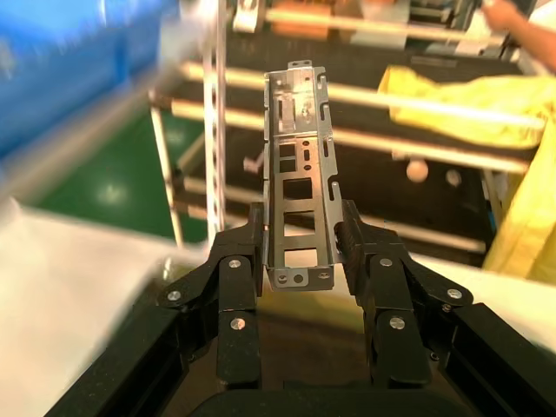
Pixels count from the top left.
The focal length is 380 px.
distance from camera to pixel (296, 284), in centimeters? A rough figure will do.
15
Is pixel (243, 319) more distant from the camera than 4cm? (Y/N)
Y.
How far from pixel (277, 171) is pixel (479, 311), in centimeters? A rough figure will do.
11
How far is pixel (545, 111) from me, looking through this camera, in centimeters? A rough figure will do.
77
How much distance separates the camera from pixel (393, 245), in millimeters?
130
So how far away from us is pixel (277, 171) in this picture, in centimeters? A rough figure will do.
18
